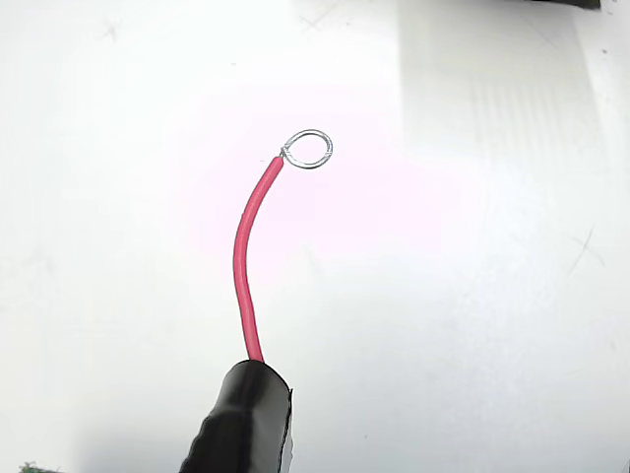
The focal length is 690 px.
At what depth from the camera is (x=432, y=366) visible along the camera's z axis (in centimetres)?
23.3

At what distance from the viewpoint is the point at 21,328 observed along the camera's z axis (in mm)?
250

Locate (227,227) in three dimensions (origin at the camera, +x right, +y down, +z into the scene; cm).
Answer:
(-4.1, -0.5, 26.5)

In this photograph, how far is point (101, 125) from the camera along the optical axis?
0.964ft

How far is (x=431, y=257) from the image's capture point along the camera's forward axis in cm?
25.2

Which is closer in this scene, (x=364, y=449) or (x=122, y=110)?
(x=364, y=449)

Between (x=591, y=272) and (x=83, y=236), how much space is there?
0.206 m

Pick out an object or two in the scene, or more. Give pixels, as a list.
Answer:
- glossy black sleeve (240,420)
- ring terminal (308,149)
- red wire (241,265)

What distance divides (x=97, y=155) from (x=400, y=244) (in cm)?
14.0

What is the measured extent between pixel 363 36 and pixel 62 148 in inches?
5.91

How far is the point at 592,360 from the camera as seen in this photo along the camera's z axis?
0.228 meters

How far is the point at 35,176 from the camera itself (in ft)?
0.932

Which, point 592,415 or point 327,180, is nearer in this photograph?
point 592,415

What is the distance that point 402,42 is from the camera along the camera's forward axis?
0.302 meters

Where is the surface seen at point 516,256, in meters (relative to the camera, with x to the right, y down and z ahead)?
(0.069, 0.007, 0.250)

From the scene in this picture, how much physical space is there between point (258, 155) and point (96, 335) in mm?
100

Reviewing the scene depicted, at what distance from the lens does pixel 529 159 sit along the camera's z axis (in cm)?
26.9
